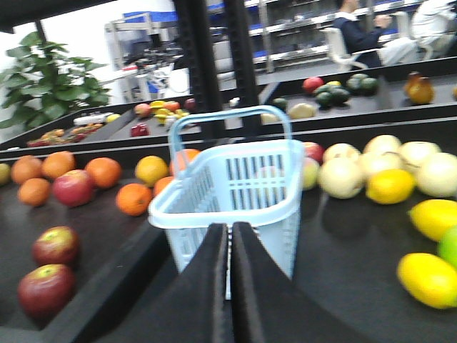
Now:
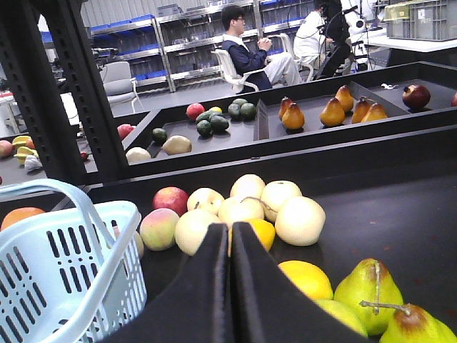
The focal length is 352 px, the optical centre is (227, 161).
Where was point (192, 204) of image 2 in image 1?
[330, 155]
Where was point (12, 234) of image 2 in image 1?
[205, 156]
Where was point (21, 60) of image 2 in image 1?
[192, 29]
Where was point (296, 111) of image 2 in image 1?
[427, 85]
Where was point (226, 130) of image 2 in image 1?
[345, 103]
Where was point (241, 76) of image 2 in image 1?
[350, 55]
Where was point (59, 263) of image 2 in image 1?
[231, 185]
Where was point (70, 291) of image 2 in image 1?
[237, 208]
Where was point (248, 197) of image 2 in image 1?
[388, 152]
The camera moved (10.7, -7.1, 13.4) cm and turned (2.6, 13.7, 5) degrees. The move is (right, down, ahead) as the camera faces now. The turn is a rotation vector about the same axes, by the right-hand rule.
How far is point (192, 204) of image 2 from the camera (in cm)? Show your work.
Match in image 1: (330, 155)
Lens distortion: small
Without the rotation = (330, 155) rotated by (-2.6, -13.7, -5) degrees = (243, 166)
Disparity in x = 243 - 192 = 51 px
Pixels from centre = 243 - 227 = 16 px
Depth = (focal length * move right - pixels from centre * move ahead) / disparity = (352 * 10.7 - 16 * 13.4) / 51 = (3766.4 - 214.4) / 51 = 3552 / 51 = 69.6 cm
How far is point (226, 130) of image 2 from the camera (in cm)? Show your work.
Match in image 1: (345, 103)
Lens distortion: small
Without the rotation = (345, 103) rotated by (-2.6, -13.7, -5) degrees = (252, 116)
Disparity in x = 252 - 226 = 26 px
Pixels from centre = 252 - 227 = 25 px
Depth = (focal length * move right - pixels from centre * move ahead) / disparity = (352 * 10.7 - 25 * 13.4) / 26 = (3766.4 - 335) / 26 = 3431.4 / 26 = 132.0 cm
